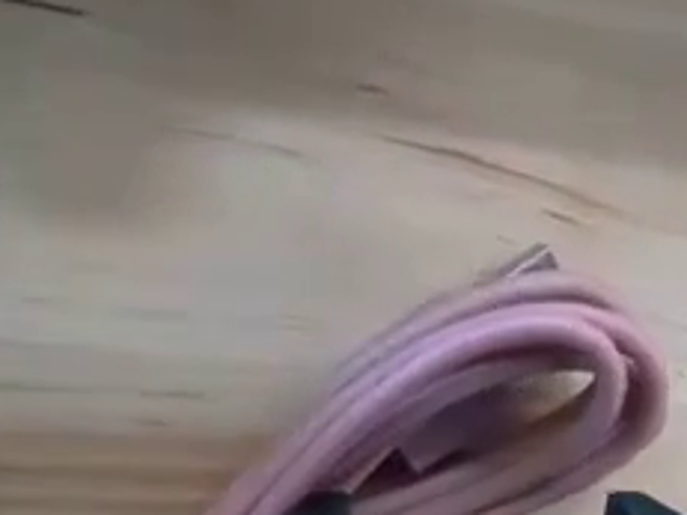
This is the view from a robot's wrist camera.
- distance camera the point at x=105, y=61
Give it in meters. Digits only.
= 0.111
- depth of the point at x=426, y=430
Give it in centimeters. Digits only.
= 11.1
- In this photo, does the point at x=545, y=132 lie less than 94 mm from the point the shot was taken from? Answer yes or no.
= no
